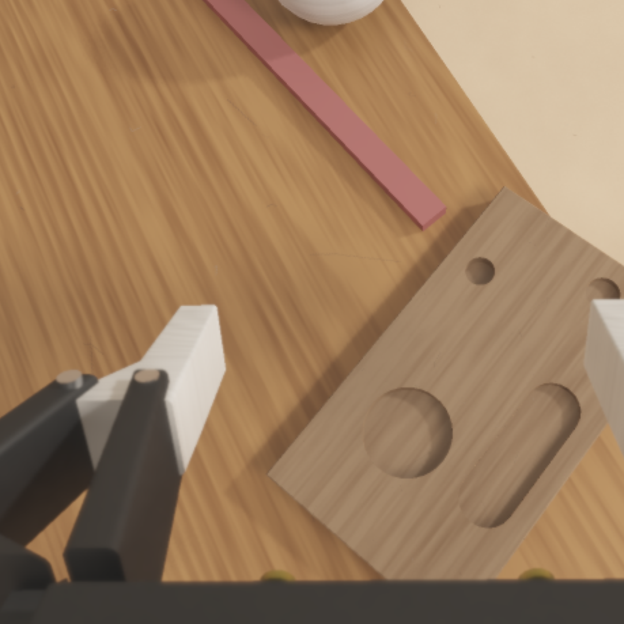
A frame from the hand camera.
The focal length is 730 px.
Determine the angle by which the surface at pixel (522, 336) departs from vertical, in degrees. ~90 deg.
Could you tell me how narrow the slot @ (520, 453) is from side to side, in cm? ~2cm.
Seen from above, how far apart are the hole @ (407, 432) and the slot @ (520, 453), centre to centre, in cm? ~4cm.
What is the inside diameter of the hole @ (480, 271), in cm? ~1cm.
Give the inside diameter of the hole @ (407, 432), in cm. ~3cm.
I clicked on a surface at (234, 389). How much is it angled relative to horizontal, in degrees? ~0 deg.
